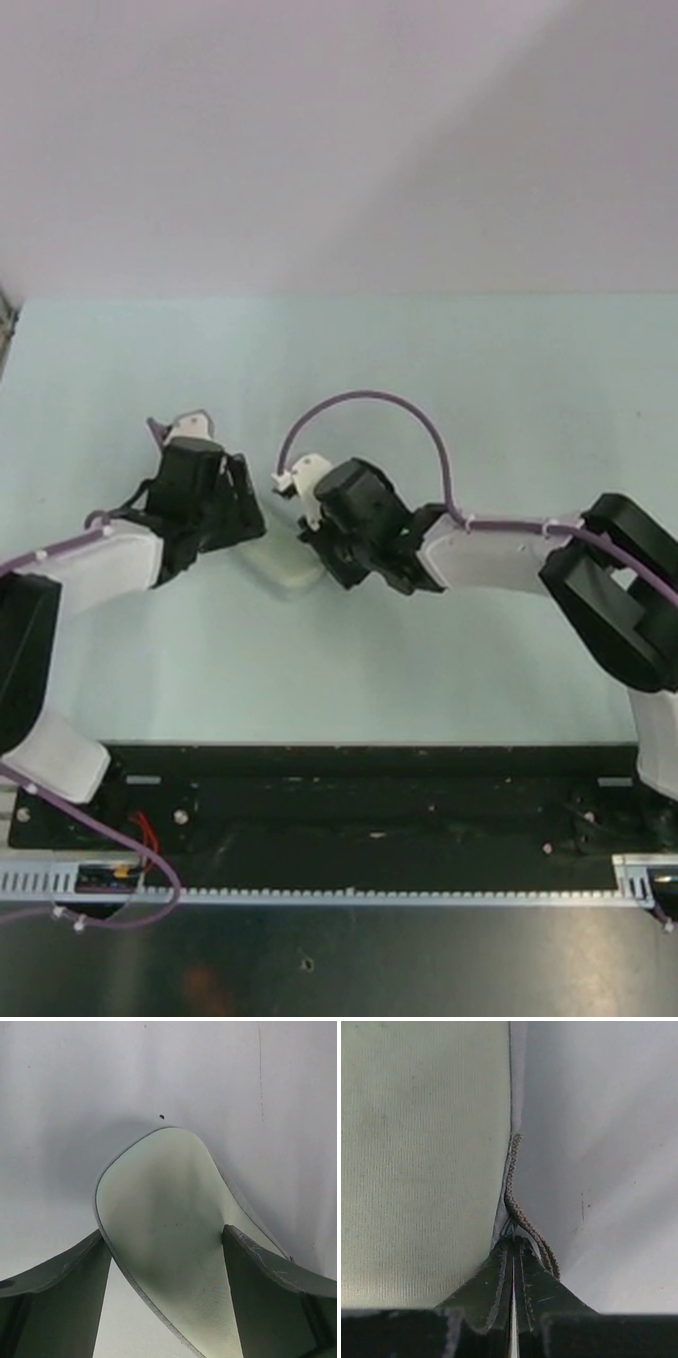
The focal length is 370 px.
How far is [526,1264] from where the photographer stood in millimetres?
109

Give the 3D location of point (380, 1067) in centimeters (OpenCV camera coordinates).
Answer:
(-3.9, -3.7, 11.3)

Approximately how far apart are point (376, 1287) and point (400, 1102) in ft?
0.19

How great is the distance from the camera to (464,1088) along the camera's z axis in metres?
0.12

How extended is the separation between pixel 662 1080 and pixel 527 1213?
0.08 m

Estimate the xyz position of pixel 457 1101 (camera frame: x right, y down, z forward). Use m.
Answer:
(-0.017, -0.028, 0.119)

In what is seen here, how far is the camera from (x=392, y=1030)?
0.11 meters

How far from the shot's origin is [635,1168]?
0.536ft

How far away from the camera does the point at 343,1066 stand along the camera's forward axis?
0.366 ft

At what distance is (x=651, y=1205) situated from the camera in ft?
0.54

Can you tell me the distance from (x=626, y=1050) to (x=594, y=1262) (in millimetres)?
92

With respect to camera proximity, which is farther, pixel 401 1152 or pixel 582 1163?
pixel 582 1163

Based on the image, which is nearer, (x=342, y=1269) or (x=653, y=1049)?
(x=342, y=1269)

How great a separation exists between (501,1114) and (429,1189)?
3.5 cm

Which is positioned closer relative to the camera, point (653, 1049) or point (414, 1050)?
point (414, 1050)

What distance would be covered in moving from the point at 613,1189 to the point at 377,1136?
10.0 cm

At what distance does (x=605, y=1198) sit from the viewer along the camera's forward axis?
0.16 m

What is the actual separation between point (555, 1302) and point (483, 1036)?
8.4 centimetres

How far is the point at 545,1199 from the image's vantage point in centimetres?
16.4

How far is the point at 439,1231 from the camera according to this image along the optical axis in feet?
0.40

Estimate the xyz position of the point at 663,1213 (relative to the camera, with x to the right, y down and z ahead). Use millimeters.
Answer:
(68, 11, 165)
